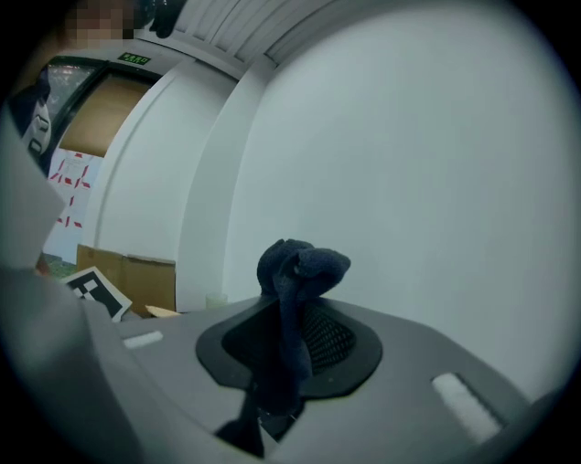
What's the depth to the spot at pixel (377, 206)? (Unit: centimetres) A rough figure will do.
About 20 cm
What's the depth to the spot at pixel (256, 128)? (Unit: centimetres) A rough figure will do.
About 65 cm
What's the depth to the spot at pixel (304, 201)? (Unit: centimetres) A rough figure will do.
About 31 cm
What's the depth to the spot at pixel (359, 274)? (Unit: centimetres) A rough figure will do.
About 20 cm
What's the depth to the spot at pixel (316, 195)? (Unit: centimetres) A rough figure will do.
About 28 cm
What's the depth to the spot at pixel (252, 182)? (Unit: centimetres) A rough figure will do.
About 52 cm
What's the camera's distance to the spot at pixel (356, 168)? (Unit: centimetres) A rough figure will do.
About 23 cm
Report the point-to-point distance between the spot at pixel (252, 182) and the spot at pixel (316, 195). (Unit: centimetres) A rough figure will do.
About 33 cm
